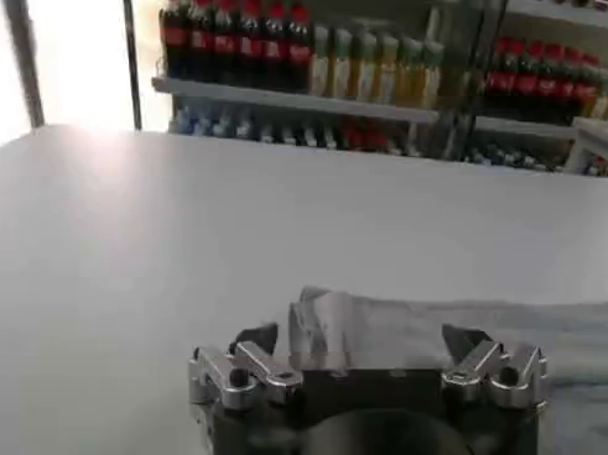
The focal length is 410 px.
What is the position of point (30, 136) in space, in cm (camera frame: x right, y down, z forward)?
(-31.5, -10.5, 49.8)

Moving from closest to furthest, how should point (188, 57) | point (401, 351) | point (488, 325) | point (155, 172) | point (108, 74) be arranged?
1. point (401, 351)
2. point (488, 325)
3. point (155, 172)
4. point (188, 57)
5. point (108, 74)

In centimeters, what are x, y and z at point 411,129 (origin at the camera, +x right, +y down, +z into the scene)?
(39.9, -36.2, 148.2)

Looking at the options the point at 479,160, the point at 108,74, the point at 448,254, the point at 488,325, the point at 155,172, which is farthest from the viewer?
the point at 108,74

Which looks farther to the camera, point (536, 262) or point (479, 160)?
point (479, 160)

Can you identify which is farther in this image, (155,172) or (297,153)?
(297,153)

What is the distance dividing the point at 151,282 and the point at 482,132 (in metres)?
1.514

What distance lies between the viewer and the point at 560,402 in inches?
8.51

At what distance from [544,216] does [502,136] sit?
122.3cm

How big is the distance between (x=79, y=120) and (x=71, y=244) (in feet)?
6.247

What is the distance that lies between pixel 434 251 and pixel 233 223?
0.179 meters

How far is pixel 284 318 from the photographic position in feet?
0.854

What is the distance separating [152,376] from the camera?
0.213 m

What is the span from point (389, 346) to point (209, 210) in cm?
21.3

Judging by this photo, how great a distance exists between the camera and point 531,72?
1.274m

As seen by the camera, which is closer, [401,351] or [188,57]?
[401,351]

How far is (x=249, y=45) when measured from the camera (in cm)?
120.7

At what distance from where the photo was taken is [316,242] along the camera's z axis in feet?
1.140

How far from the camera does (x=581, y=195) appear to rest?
1.770ft

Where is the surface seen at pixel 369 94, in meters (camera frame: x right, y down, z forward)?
(0.210, -0.422, 1.289)

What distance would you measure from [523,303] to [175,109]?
1.511 metres

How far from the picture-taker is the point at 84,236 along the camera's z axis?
1.057 feet

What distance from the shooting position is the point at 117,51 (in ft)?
5.925
